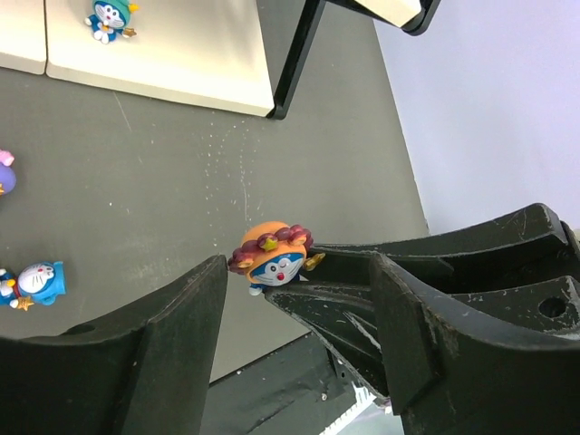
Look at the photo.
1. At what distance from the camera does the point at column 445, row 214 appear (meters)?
Approximately 0.701 meters.
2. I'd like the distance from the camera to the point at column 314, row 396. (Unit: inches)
The point at column 314, row 396 sits about 16.9 inches away.
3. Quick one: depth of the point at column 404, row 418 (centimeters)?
Approximately 10.2 centimeters.
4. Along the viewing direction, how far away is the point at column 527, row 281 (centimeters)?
I'd estimate 14.3 centimeters.
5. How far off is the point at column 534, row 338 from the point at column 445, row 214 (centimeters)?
Close to 68.8 centimeters.
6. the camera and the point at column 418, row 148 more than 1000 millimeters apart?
No
